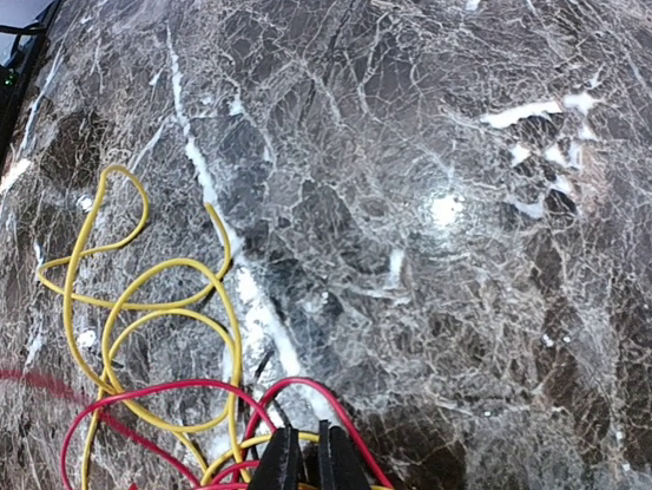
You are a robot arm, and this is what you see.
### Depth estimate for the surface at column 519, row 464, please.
Roughly 81mm.

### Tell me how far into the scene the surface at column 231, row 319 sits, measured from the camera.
That's 121mm.

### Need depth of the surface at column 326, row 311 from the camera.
113mm, roughly.

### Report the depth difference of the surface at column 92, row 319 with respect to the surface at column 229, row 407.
Roughly 35mm farther from the camera.

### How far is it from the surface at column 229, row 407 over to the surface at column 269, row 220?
approx 61mm

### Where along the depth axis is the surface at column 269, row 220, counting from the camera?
Around 130mm.

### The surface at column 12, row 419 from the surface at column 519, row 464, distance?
223mm

